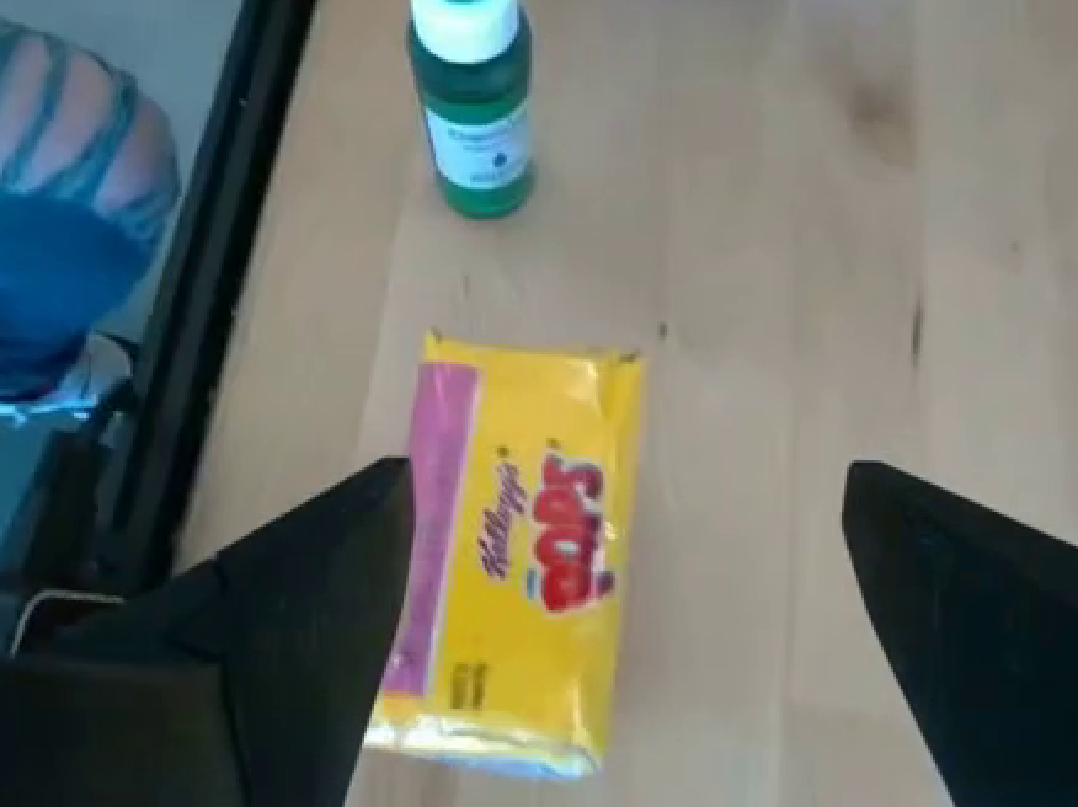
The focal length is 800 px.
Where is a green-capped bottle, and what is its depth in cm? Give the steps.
Location: (471, 40)
Opposite edges: (415, 70), (530, 68)
Size in the image = √((530 - 415)² + (70 - 68)²) = 115 px
Actual size ≈ 3.2 cm
Distance from the camera = focal length · actual size / size in the image = 800 · 3.2 / 115 = 22.3 cm
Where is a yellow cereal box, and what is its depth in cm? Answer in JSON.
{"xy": [498, 685], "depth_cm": 12.2}
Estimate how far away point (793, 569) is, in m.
0.250
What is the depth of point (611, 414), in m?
0.138
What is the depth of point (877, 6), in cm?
31.9
